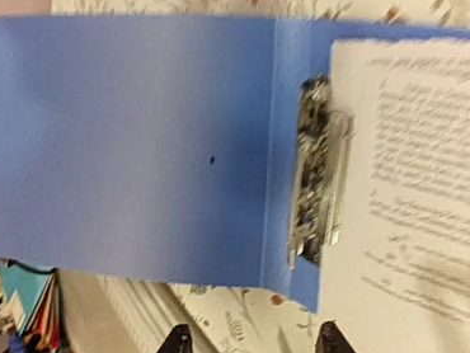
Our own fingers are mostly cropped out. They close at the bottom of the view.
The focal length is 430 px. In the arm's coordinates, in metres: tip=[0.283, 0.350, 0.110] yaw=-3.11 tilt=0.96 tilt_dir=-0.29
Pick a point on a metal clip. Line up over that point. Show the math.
Metal clip: at (324, 127)
Where the gripper would land: (462, 222)
Gap right in the picture ~ -0.070 m
Gap up in the picture ~ 0.029 m
Picture right, in the arm's axes = (cos(yaw), sin(yaw)) = (cos(-3.11), sin(-3.11)) = (-1.000, -0.032)
Picture up, in the arm's axes = (-sin(yaw), cos(yaw)) = (0.032, -1.000)
Move = gap right * picture right + gap up * picture up = -0.070 * (-1.000, -0.032) + 0.029 * (0.032, -1.000) = (0.071, -0.027) m
Goal = tip + move = (0.283, 0.350) + (0.071, -0.027) = (0.354, 0.323) m
Length of the move = sqrt(0.071**2 + (-0.027)**2) = 0.076 m
Already lined up (within 0.02 m)? 0.076 >= 0.02, so no
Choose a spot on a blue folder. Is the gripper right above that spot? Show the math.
Blue folder: at (123, 146)
Where the gripper would land: (462, 222)
Gap right in the picture ~ -0.149 m
Gap up in the picture ~ 0.017 m
Picture right, in the arm's axes = (cos(yaw), sin(yaw)) = (cos(-3.11), sin(-3.11)) = (-1.000, -0.032)
Picture up, in the arm's axes = (-sin(yaw), cos(yaw)) = (0.032, -1.000)
Move = gap right * picture right + gap up * picture up = -0.149 * (-1.000, -0.032) + 0.017 * (0.032, -1.000) = (0.150, -0.012) m
Goal = tip + move = (0.283, 0.350) + (0.150, -0.012) = (0.433, 0.338) m
Length of the move = sqrt(0.150**2 + (-0.012)**2) = 0.150 m
Lined up (within 0.02 m)? 0.150 >= 0.02, so no
